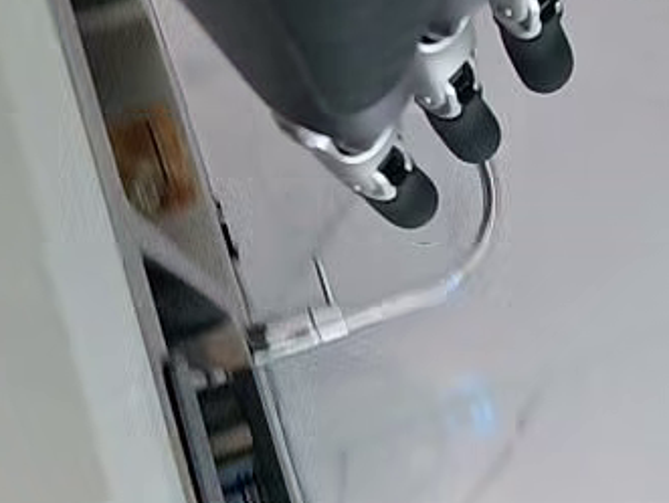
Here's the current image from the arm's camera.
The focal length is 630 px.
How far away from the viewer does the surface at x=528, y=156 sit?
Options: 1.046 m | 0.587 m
0.587 m
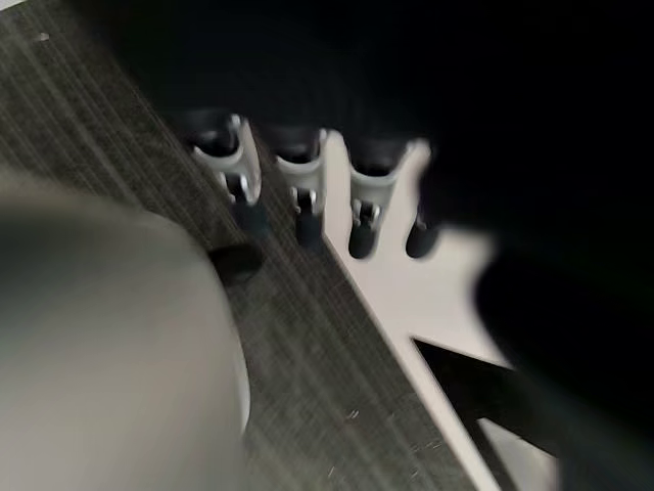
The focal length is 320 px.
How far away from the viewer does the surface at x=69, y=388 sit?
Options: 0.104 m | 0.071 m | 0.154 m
0.154 m
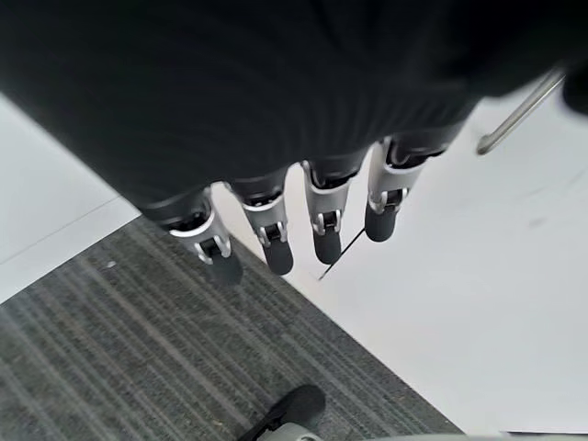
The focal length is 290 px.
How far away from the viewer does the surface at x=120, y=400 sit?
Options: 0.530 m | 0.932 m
0.530 m
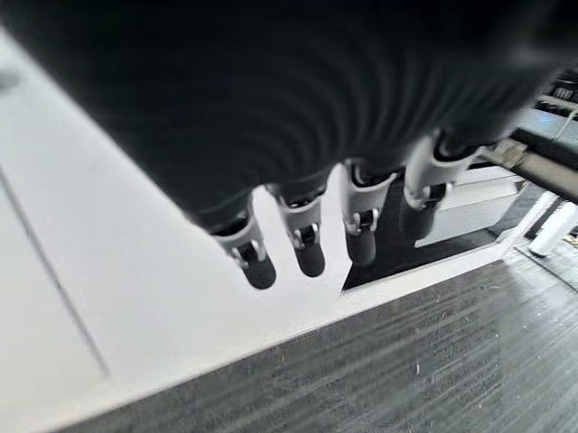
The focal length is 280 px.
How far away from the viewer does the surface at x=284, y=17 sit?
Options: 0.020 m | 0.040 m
0.040 m
